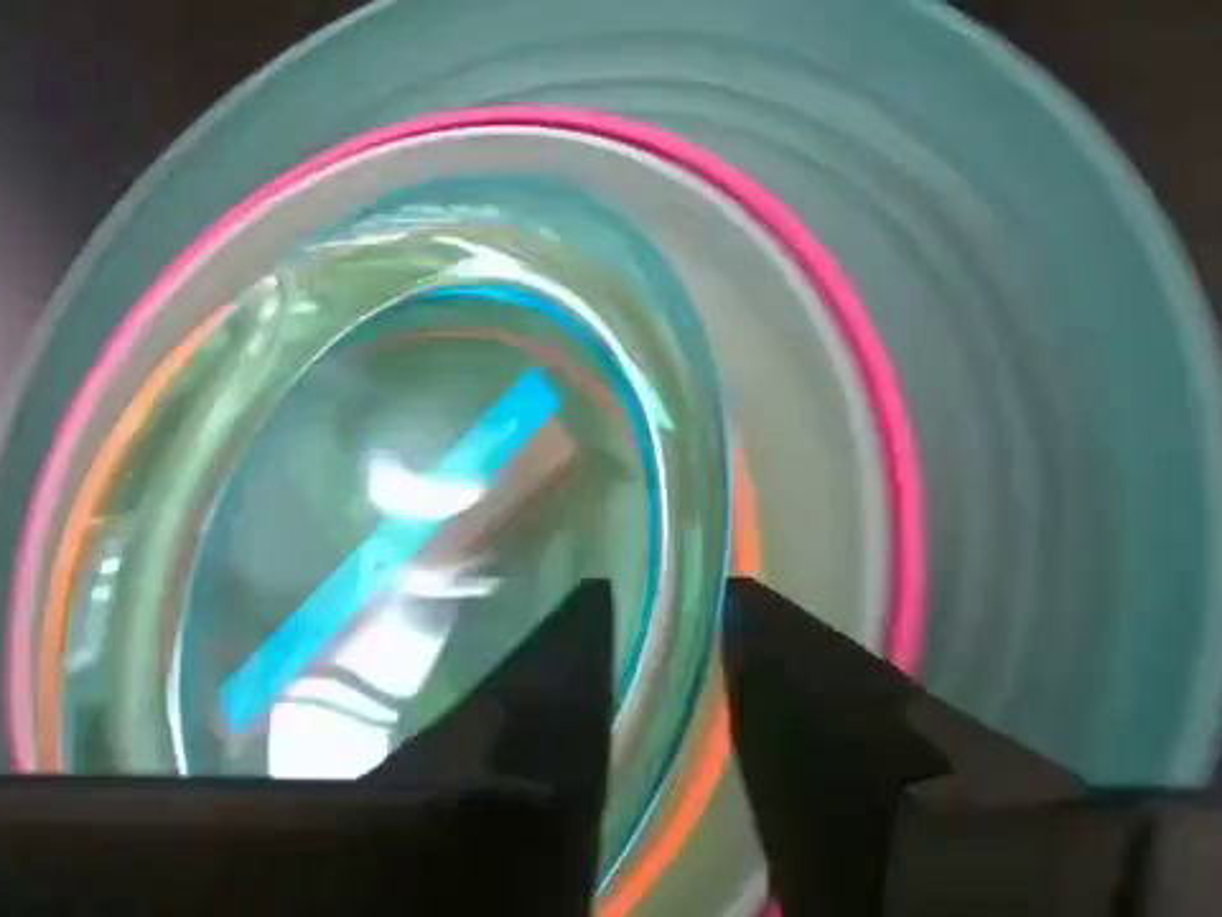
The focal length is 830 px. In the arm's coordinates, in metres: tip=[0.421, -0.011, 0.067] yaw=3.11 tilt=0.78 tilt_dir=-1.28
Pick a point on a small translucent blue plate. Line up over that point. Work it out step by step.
Small translucent blue plate: at (403, 548)
Going straight down, the gripper lands at: (740, 679)
Gap right in the picture ≈ -0.067 m
Gap up in the picture ≈ 0.026 m
Picture right, in the arm's axes = (cos(yaw), sin(yaw)) = (cos(3.11), sin(3.11)) = (-1.000, 0.032)
Picture up, in the arm's axes = (-sin(yaw), cos(yaw)) = (-0.032, -1.000)
Move = gap right * picture right + gap up * picture up = -0.067 * (-1.000, 0.032) + 0.026 * (-0.032, -1.000) = (0.066, -0.028) m
Goal = tip + move = (0.421, -0.011) + (0.066, -0.028) = (0.487, -0.039) m
Distance to move = sqrt(0.066^2 + (-0.028)^2) = 0.072 m
Lined up to begin with (within 0.02 m)? 0.072 >= 0.02, so no
